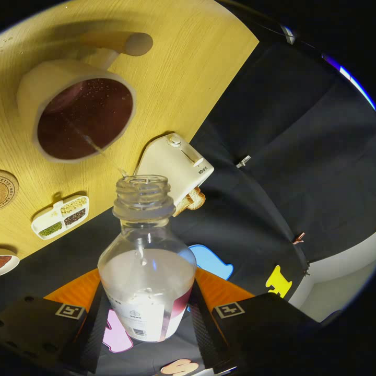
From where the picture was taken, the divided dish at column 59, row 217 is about 12 inches away.
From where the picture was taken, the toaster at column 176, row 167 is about 15 inches away.
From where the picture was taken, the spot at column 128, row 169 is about 18 inches away.
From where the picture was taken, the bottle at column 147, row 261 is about 3 inches away.
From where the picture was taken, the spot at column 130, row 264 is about 3 inches away.
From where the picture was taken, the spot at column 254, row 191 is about 40 inches away.
